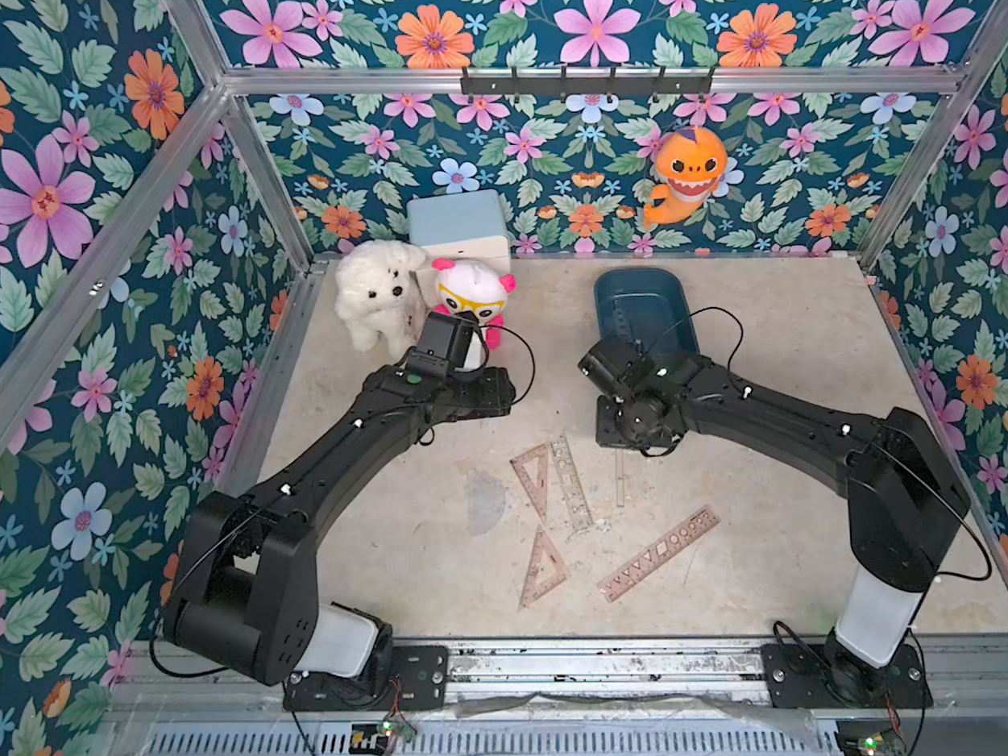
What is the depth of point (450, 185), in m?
1.139
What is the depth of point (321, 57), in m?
0.934
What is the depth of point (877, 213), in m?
1.186
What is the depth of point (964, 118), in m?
0.983
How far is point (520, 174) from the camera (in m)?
1.123
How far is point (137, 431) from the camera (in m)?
0.803
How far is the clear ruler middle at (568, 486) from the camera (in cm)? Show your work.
Opposite edges: (554, 440), (583, 531)
Physical size ~ 14.6 cm
Size in the image = sqrt((583 - 554)**2 + (531 - 440)**2) = 96 px
Focal length ~ 590 px
Depth = focal length * physical size / size in the image = 590 * 14.6 / 96 = 89.7 cm
